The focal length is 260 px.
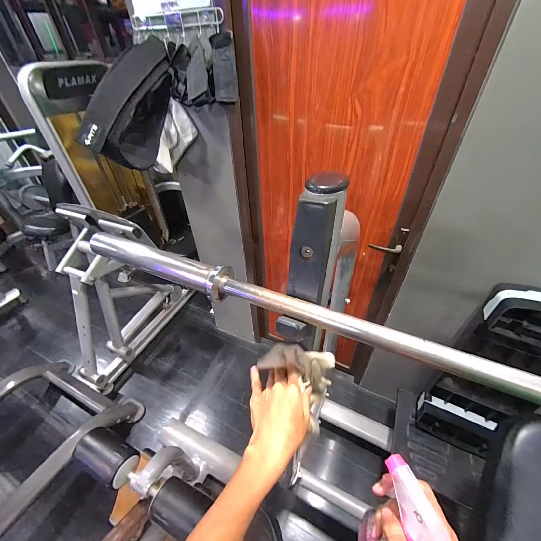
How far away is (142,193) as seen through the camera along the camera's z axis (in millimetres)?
2298

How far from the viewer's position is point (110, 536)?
2.457ft

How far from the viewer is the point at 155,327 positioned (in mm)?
1733

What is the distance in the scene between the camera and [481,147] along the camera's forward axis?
2.563 feet

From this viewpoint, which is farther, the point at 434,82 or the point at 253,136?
the point at 253,136

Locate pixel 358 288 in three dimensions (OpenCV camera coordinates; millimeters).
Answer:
(387, 81, 1125)

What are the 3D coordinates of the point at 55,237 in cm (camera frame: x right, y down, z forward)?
(-181.1, -28.1, 216.1)

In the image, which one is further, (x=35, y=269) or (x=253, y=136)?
(x=35, y=269)

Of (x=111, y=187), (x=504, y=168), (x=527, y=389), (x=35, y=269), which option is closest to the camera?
(x=527, y=389)

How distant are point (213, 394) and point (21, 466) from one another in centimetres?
92.9

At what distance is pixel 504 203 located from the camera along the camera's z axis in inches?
29.69

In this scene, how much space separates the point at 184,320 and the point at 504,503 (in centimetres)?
170.6

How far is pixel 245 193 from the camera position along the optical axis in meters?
1.069

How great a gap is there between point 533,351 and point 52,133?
2423 millimetres

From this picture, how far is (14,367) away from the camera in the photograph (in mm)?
1803

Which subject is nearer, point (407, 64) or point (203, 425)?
point (407, 64)

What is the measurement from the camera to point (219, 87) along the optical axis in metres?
0.741

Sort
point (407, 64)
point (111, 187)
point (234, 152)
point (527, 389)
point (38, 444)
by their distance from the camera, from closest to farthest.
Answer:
point (527, 389), point (407, 64), point (234, 152), point (38, 444), point (111, 187)

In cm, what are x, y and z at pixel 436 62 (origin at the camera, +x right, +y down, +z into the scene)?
(40.0, -49.9, 61.8)

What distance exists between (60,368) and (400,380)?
1871mm

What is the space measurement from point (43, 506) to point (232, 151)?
1.667 meters

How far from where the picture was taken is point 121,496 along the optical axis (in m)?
1.067

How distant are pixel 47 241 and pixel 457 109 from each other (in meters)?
2.769
